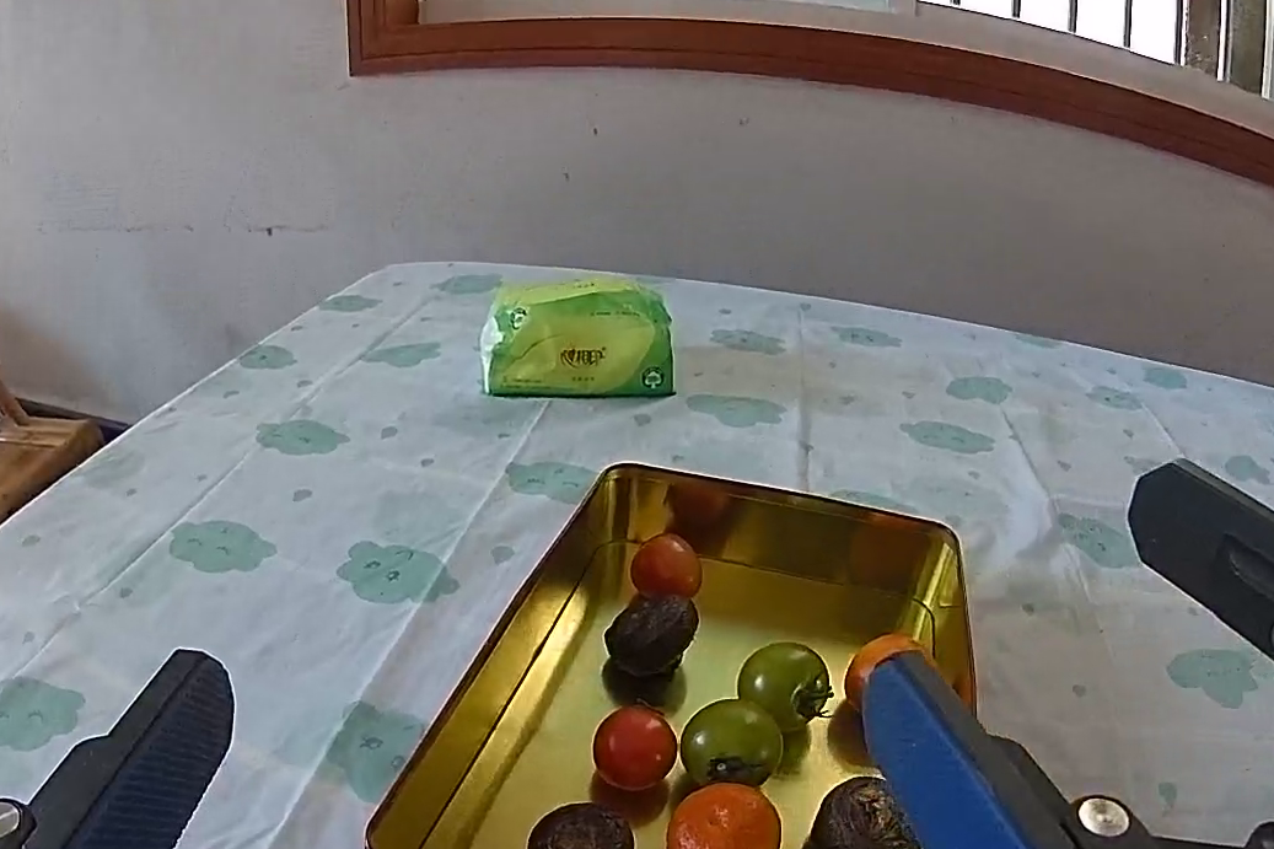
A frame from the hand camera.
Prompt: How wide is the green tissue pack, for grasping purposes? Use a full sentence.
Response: From the image, the width of the green tissue pack is estimated at 3.3 inches.

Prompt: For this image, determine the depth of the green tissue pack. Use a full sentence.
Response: Measured from the camera, the green tissue pack is 20.7 inches away.

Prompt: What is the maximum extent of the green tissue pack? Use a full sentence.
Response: The true length of the green tissue pack, not its pixel size, is 5.2 inches.

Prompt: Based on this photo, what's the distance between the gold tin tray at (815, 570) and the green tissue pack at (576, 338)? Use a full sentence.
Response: From the gold tin tray at (815, 570) to the green tissue pack at (576, 338) it is 9.6 inches.

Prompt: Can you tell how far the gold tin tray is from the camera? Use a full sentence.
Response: The scene depth at the gold tin tray is 14.1 inches.

